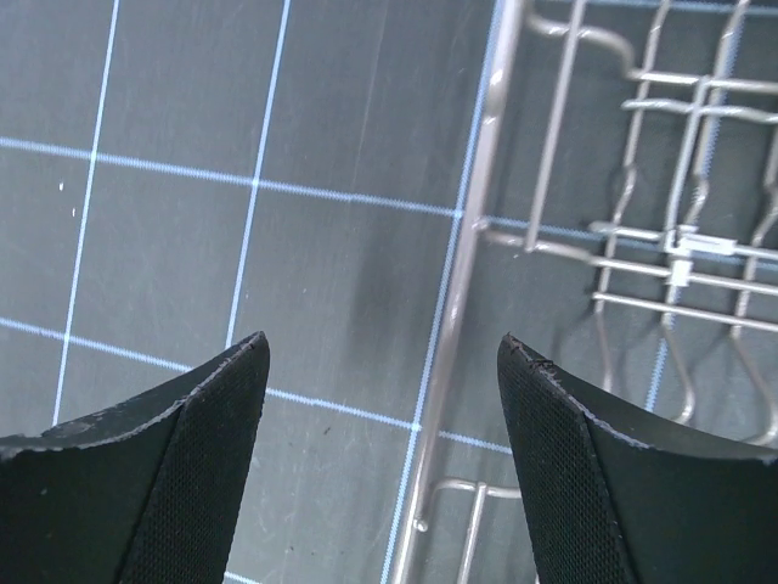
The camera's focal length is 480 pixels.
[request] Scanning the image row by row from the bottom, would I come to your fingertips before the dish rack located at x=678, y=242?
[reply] Yes.
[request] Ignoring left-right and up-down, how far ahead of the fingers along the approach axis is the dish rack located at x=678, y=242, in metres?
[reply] Something like 0.064 metres.
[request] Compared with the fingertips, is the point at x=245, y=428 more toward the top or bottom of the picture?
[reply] The point at x=245, y=428 is closer to the bottom edge than the fingertips.
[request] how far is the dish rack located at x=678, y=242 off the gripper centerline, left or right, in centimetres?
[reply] It's 12.6 centimetres right.
